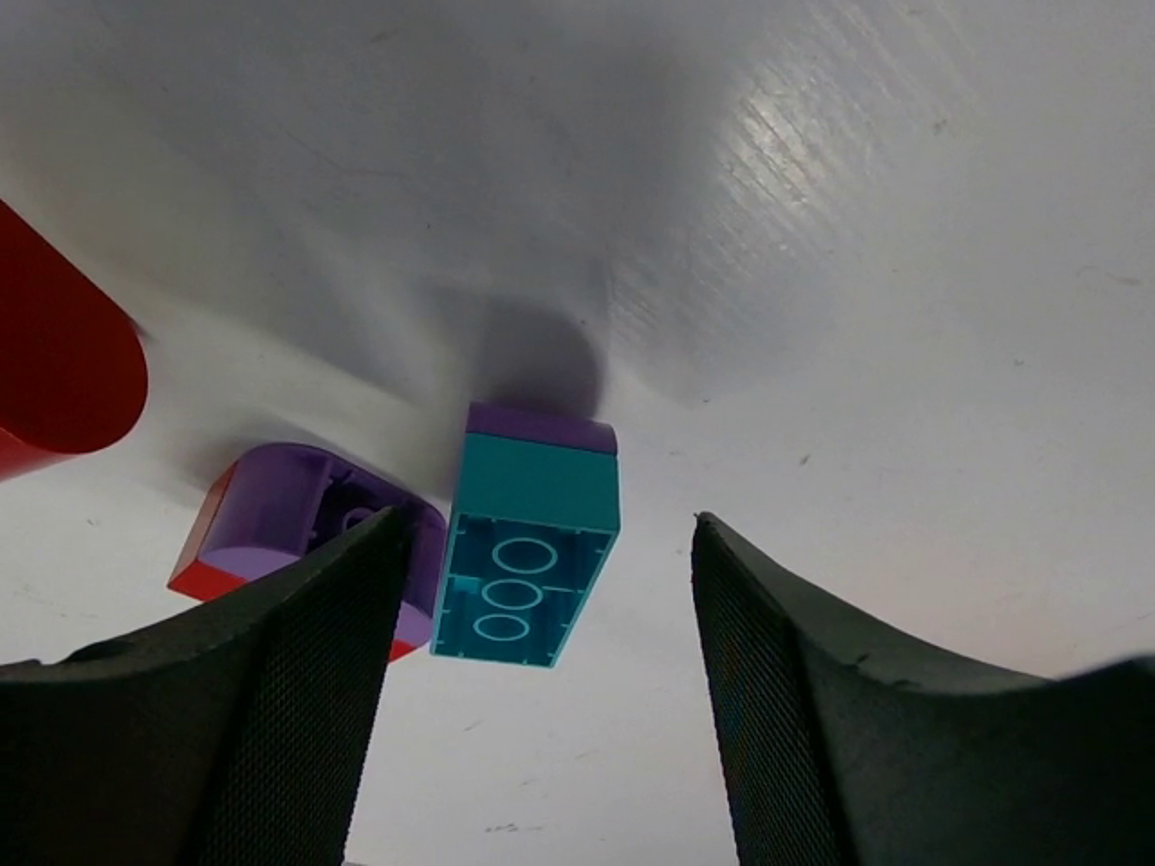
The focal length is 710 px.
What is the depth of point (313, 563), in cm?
10.9
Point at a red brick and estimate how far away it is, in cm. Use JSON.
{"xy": [56, 361], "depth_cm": 13.2}
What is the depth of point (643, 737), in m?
0.339
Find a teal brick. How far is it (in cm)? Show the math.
Location: (529, 560)
Edge pixels: (451, 542), (602, 566)
Apparent size = sqrt((602 - 451)^2 + (566 - 542)^2) = 153 px
Real size ≈ 3.2 cm
Distance = focal length * real size / apparent size = 710 * 3.2 / 153 = 14.8 cm
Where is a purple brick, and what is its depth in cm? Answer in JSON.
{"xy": [542, 428], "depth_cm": 14.9}
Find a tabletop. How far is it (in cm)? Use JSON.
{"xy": [867, 271], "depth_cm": 13.9}
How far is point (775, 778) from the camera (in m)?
0.086
